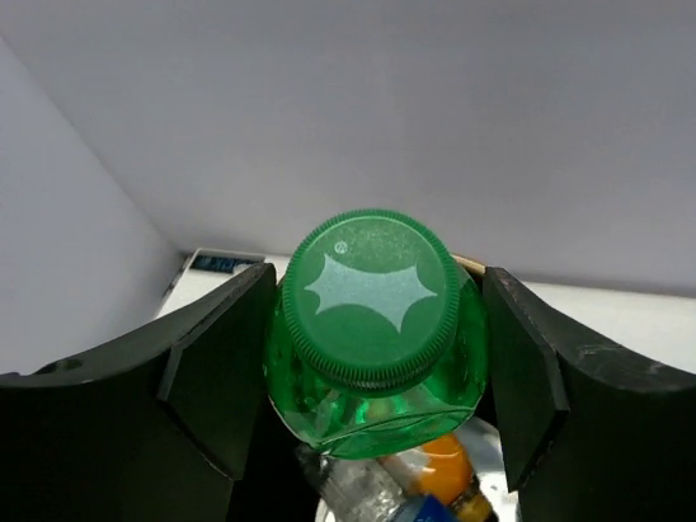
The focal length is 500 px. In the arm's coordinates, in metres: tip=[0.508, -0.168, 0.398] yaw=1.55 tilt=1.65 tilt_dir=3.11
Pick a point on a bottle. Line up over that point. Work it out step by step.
Bottle: at (376, 366)
Spot straight below the gripper: (378, 278)
Offset right in the picture ≈ 0.004 m
Offset up in the picture ≈ -0.038 m
Picture right, in the arm's axes = (cos(yaw), sin(yaw)) = (cos(1.55), sin(1.55)) = (0.021, 1.000)
Picture up, in the arm's axes = (-sin(yaw), cos(yaw)) = (-1.000, 0.021)
Move = offset right · picture right + offset up · picture up = 0.004 · (0.021, 1.000) + (-0.038) · (-1.000, 0.021) = (0.038, 0.003) m
Goal = tip + move = (0.508, -0.168) + (0.038, 0.003) = (0.546, -0.165) m
Length of the move = √(0.038² + 0.003²) = 0.038 m
Lined up already (within 0.02 m)? 0.038 ≥ 0.02, so no
